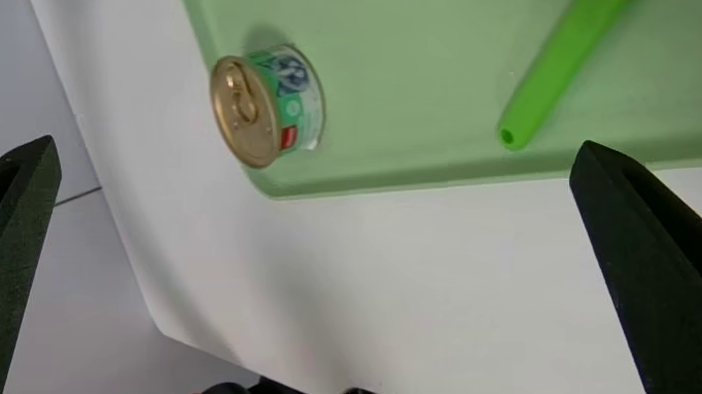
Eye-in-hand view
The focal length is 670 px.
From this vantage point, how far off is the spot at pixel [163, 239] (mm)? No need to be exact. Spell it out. Six hundred seventy-eight millimetres.
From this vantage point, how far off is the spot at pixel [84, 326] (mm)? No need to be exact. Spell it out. Seven hundred eighty-five millimetres.
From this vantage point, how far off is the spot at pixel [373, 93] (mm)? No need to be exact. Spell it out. Three hundred thirty-three millimetres.
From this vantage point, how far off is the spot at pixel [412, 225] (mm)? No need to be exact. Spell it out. Three hundred fifty-one millimetres.
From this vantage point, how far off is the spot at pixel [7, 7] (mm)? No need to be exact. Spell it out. Seven hundred forty-nine millimetres.
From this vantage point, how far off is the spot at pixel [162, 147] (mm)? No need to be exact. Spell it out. Five hundred eighty-six millimetres.
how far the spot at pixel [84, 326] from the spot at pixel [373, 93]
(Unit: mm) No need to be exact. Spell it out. Six hundred one millimetres.
